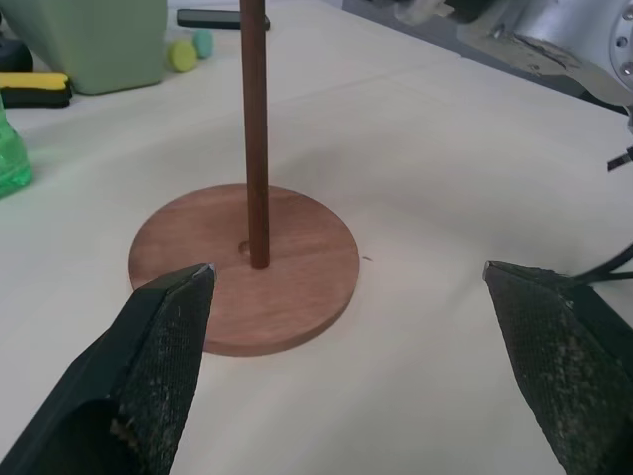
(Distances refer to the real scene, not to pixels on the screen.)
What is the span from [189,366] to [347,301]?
15.0 cm

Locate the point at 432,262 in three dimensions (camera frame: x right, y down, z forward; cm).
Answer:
(7.8, 1.7, 26.7)

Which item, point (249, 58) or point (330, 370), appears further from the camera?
point (330, 370)

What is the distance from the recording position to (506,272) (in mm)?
92

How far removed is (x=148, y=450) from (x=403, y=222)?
0.836 feet

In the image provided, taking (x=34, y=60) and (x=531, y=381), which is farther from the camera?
(x=34, y=60)

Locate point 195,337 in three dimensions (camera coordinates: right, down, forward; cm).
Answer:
(-2.7, 2.2, 8.7)

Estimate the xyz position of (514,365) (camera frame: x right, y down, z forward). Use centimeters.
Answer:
(4.5, 2.9, 8.8)

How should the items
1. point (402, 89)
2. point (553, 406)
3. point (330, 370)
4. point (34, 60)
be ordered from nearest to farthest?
point (553, 406) → point (330, 370) → point (34, 60) → point (402, 89)

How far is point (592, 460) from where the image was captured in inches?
2.49

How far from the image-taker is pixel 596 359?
6.2 centimetres

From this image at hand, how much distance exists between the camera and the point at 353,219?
0.293 m

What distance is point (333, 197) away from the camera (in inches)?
12.24

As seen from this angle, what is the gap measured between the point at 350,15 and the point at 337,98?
0.415m

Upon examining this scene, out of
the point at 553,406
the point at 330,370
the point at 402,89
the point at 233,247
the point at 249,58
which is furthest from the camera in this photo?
the point at 402,89

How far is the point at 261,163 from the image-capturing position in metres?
0.195

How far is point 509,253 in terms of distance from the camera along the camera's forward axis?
279mm

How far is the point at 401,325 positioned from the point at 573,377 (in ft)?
0.524

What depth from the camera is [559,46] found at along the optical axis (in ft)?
0.588

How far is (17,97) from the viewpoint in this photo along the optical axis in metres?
0.362

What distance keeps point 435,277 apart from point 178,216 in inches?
6.77

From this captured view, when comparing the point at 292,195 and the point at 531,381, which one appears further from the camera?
the point at 292,195

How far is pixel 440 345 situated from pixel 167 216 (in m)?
0.185
